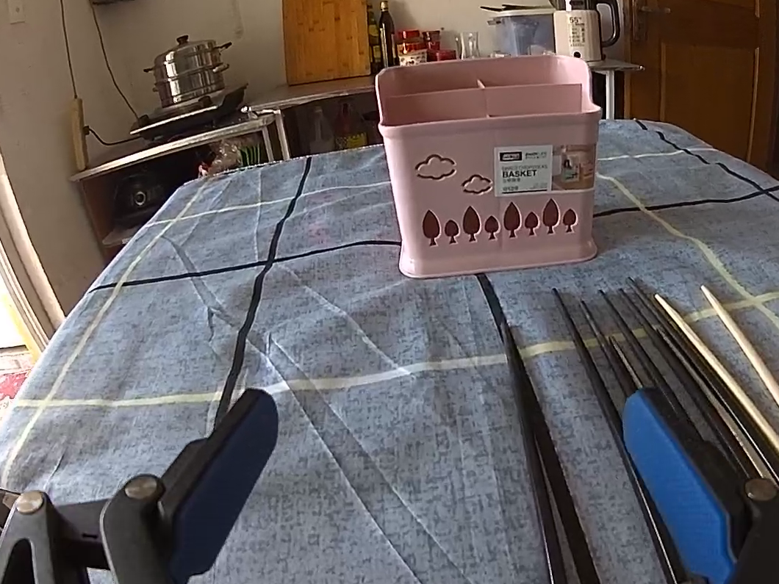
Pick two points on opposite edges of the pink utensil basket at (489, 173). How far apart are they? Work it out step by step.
Actual size ≈ 13.9 cm
Edge pixels: (390, 174), (596, 153)
Apparent size = √((596 − 390)² + (174 − 153)²) = 207 px
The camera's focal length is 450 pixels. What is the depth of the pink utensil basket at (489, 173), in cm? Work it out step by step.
Distance = focal length × actual size ÷ apparent size = 450 × 13.9 ÷ 207 = 30.2 cm
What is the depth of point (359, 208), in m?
0.43
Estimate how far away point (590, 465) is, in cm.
17.6
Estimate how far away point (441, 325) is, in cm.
26.9
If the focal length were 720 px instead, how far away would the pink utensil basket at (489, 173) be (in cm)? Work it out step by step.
Distance = focal length × actual size ÷ apparent size = 720 × 13.9 ÷ 207 = 48.3 cm
